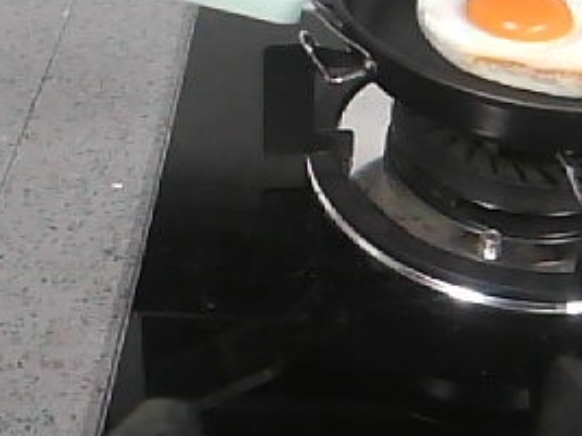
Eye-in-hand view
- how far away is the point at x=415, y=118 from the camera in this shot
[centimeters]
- 41.4 centimetres
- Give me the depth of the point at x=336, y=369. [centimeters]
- 36.7 centimetres
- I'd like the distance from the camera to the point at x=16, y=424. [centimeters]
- 35.0 centimetres
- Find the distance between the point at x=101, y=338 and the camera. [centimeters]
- 37.8 centimetres
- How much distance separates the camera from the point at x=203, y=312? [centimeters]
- 38.6 centimetres
